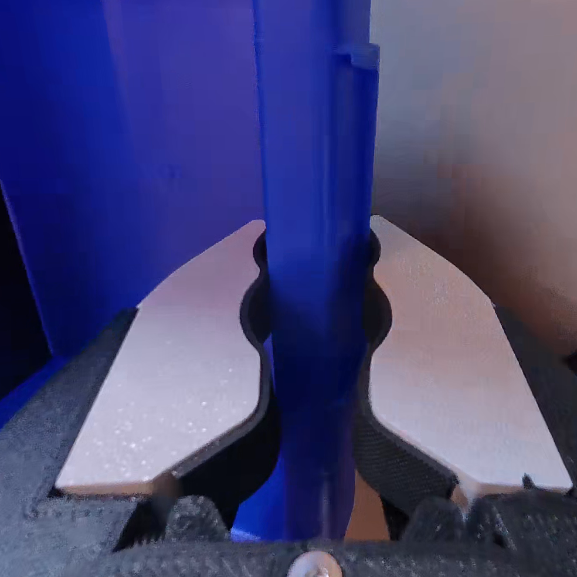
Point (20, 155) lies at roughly 18.0 cm from the camera.
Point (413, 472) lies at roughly 6.9 cm from the camera.
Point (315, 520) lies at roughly 13.3 cm from the camera.
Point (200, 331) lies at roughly 9.0 cm from the camera.
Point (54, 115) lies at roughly 16.8 cm from the camera.
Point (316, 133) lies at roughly 8.7 cm from the camera.
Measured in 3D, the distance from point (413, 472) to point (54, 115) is 16.6 cm.
